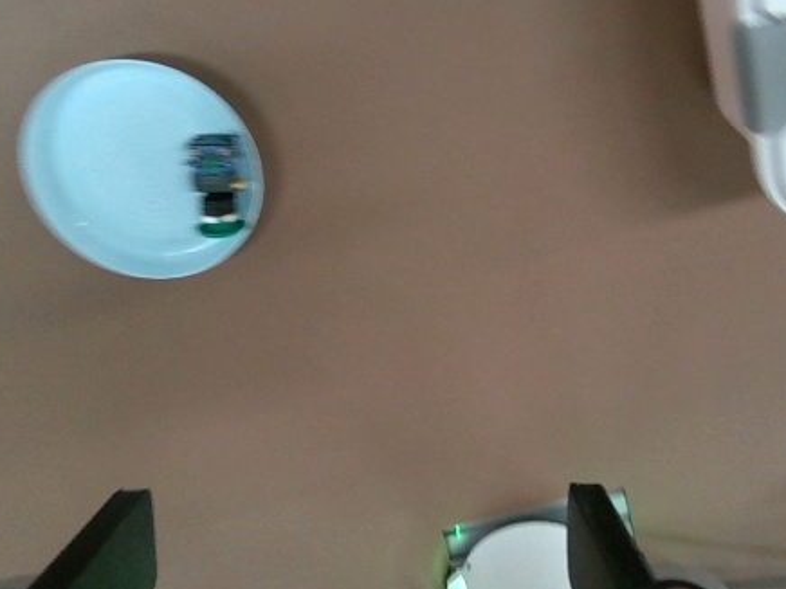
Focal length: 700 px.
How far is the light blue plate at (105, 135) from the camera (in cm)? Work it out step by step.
True span ~ 18.9 cm
Edges: (25, 117), (254, 219)
Apparent span = sqrt((254 - 25)**2 + (219 - 117)**2) = 251 px
Depth = focal length * true span / apparent span = 700 * 18.9 / 251 = 52.7 cm
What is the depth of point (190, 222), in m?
0.586
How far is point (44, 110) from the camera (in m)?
0.534
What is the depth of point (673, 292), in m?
0.619
